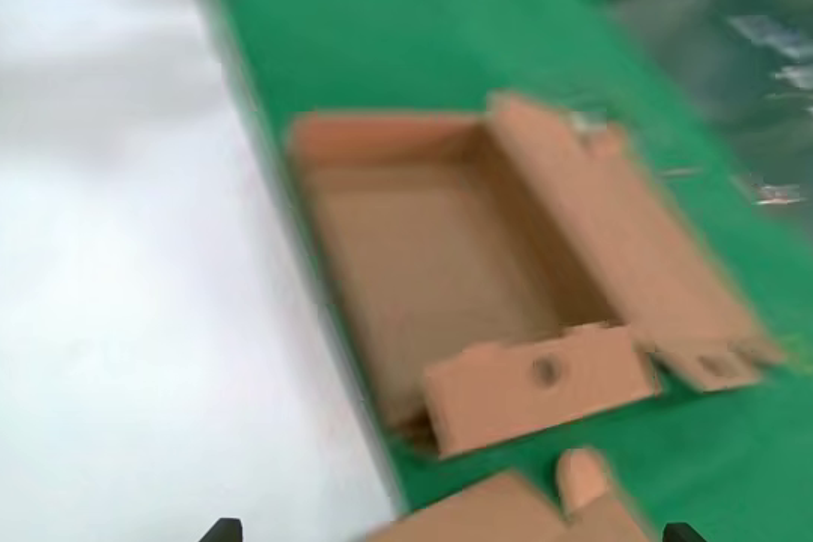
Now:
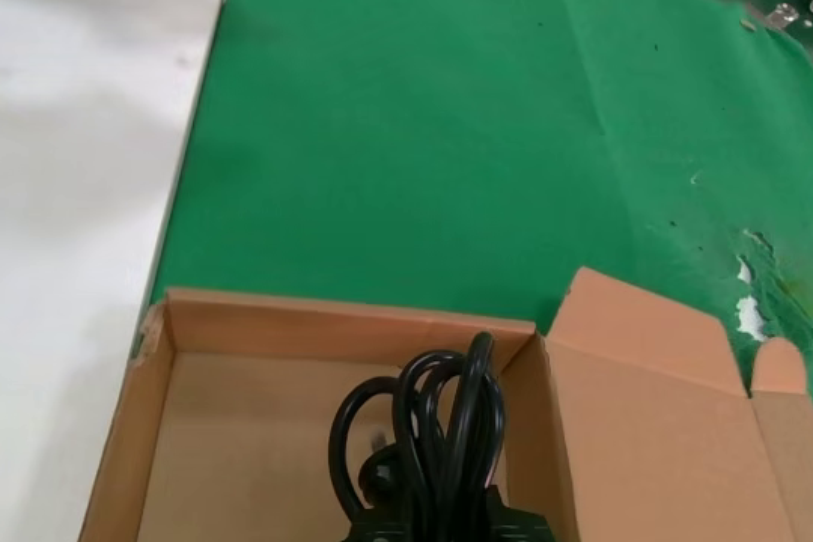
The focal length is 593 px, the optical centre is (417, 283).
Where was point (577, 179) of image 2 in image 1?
[457, 59]
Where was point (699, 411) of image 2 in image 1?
[569, 161]
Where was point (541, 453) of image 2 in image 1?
[502, 179]
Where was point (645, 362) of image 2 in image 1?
[535, 135]
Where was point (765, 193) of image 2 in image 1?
[565, 56]
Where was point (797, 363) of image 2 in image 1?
[610, 138]
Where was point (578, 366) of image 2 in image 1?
[506, 133]
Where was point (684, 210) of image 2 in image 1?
[523, 69]
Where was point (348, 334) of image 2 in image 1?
[380, 138]
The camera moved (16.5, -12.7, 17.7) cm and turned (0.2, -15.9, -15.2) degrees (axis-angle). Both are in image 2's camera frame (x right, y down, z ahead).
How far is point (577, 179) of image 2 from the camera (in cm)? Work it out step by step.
Match in image 1: (457, 59)
Lens distortion: small
Without the rotation = (457, 59) rotated by (-0.2, 15.9, 15.2) degrees = (691, 87)
Shift in x = 691 - 577 = 114 px
Pixels from centre = 691 - 417 = 274 px
Depth = (focal length * move right - pixels from centre * move ahead) / shift = (593 * 16.5 - 274 * 17.7) / 114 = (9784.5 - 4849.8) / 114 = 4934.7 / 114 = 43.3 cm
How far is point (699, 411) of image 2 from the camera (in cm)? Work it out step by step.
Match in image 1: (569, 161)
Lens distortion: small
Without the rotation = (569, 161) rotated by (-0.2, 15.9, 15.2) degrees = (793, 221)
Shift in y = 221 - 411 = -190 px
Pixels from centre = 221 - 283 = -62 px
Depth = (focal length * move down - pixels from centre * move ahead) / shift = (593 * (-12.7) - (-62) * 17.7) / (-190) = (-7531.1 - (-1097.4)) / (-190) = -6433.7 / (-190) = 33.9 cm
